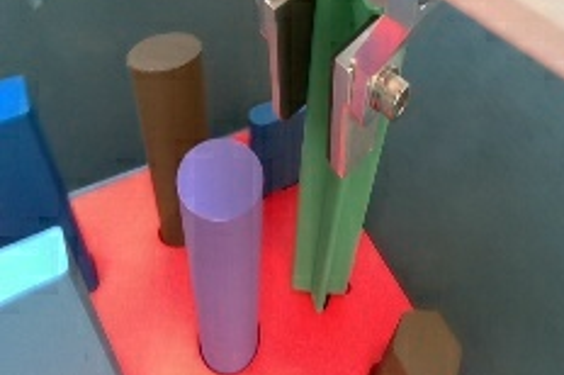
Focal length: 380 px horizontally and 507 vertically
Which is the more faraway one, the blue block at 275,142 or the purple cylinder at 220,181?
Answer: The blue block
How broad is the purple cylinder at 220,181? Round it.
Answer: 1 inch
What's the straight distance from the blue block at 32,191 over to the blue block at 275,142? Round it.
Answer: 5 inches
